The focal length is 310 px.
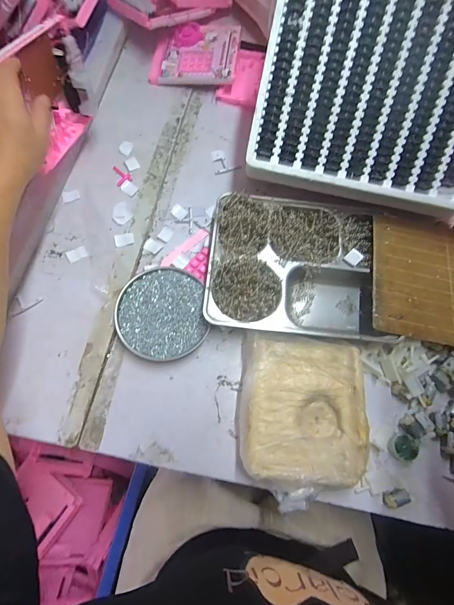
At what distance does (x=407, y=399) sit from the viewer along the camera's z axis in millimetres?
433

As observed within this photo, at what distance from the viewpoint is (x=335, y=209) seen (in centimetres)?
50.7

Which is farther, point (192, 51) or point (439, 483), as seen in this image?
point (192, 51)

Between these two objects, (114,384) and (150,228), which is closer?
(114,384)

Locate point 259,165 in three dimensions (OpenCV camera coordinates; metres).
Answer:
(0.047, -0.196, 0.448)

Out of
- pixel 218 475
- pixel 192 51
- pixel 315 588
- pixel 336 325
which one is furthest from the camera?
pixel 192 51

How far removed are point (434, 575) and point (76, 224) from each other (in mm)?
974

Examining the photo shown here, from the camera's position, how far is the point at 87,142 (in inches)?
21.62

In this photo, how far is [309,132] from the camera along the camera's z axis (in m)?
0.438

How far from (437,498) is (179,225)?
1.746 ft

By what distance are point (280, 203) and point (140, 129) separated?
0.295 m

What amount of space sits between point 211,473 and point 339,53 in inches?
22.60

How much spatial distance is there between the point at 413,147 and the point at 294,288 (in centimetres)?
25.3

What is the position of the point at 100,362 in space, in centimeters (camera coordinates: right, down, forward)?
(-17.7, 8.5, 44.0)

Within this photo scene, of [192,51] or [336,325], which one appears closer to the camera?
[336,325]

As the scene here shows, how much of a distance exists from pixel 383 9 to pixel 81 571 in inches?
45.36

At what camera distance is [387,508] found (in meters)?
0.400

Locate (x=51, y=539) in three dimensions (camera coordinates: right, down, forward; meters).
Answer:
(-0.351, 0.473, 0.626)

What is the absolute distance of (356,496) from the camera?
0.403 m

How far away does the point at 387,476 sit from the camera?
1.341 feet

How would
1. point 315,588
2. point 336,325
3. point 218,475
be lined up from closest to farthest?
point 315,588, point 218,475, point 336,325

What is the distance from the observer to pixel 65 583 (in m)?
0.678

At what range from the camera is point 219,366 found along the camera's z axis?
1.480 ft
